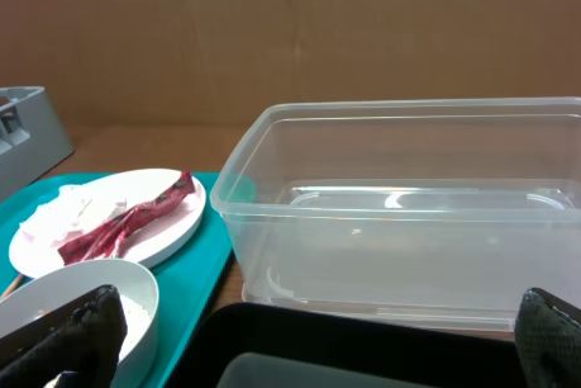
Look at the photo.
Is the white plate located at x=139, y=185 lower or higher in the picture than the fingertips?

higher

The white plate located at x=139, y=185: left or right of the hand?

left

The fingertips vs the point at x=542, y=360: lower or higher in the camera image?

higher

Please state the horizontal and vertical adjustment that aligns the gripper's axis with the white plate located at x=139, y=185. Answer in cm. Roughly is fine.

21 cm left, 16 cm down

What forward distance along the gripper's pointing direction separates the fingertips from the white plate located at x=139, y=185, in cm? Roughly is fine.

36 cm

